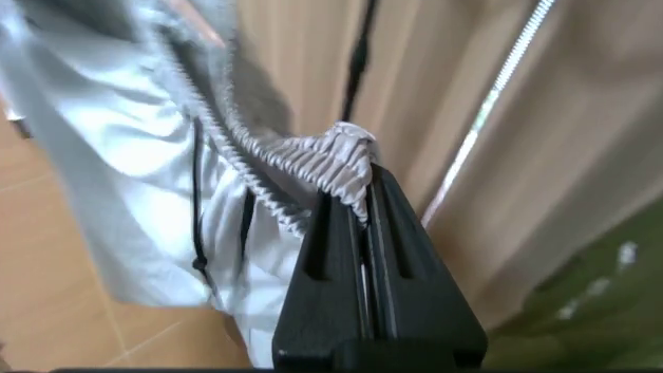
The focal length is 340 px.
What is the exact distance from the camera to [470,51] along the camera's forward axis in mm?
620

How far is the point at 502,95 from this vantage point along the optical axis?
635 mm

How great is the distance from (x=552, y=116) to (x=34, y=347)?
137.5cm

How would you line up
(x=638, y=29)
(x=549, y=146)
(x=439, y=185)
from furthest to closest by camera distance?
1. (x=439, y=185)
2. (x=549, y=146)
3. (x=638, y=29)

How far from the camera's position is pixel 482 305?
98.0 cm

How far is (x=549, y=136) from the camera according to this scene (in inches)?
24.10

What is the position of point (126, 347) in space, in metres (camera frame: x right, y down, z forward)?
(-0.578, 0.453, 0.954)

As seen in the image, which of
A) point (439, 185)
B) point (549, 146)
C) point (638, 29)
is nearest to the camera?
point (638, 29)

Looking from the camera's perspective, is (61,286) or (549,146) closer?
(549,146)

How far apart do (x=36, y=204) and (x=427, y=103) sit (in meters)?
1.361

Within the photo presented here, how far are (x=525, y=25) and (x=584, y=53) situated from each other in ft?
0.316

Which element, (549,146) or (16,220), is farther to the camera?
(16,220)

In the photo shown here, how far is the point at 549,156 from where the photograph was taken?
631 millimetres

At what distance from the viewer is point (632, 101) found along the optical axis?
49.8 centimetres

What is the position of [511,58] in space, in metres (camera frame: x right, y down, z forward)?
(0.310, -0.220, 0.585)

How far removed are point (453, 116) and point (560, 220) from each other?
0.967 feet

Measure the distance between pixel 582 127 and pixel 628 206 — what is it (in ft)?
0.513

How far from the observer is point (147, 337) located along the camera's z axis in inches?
38.35

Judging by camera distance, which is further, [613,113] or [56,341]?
[56,341]

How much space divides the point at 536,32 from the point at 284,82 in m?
0.752

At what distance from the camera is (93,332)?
3.180 ft

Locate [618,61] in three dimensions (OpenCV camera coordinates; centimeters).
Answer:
(41.1, -17.9, 48.5)

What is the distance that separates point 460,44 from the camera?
0.620m
